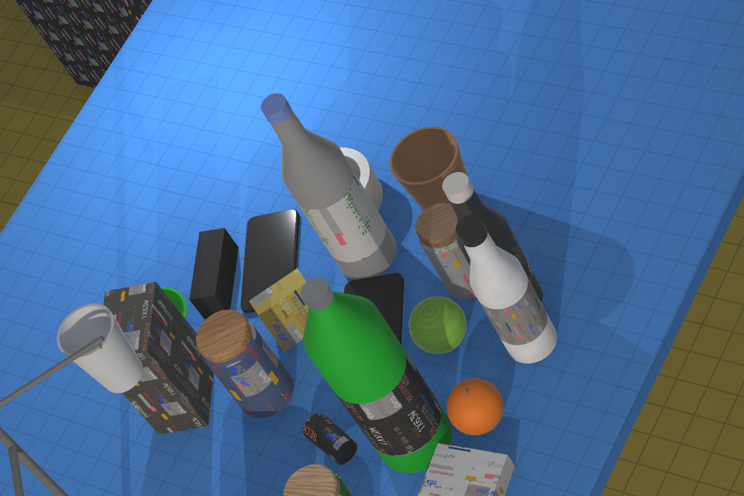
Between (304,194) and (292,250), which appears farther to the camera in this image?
(292,250)

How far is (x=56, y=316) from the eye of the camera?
2586 millimetres

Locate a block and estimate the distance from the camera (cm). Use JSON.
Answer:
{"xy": [214, 272], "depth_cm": 247.2}

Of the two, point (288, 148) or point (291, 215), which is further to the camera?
point (291, 215)

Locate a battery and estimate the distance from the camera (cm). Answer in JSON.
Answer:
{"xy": [330, 439], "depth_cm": 228.0}

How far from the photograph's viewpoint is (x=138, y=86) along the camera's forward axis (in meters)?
2.779

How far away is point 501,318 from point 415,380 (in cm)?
12.3

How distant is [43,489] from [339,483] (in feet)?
1.499

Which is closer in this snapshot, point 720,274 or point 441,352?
point 441,352

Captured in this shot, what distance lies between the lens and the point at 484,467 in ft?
7.185

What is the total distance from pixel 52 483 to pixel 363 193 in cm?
50.0

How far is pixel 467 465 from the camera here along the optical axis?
7.216 feet

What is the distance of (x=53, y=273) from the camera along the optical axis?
8.633 feet

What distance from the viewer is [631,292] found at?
2289 mm

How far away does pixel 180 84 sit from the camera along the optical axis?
2.751 metres

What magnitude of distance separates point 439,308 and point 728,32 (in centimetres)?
51.5

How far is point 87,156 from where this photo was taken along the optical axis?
273.6cm

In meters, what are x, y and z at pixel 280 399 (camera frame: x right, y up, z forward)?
(-0.108, -0.178, 2.352)

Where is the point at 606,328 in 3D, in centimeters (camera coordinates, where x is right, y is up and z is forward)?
(26.5, -9.2, 227.3)
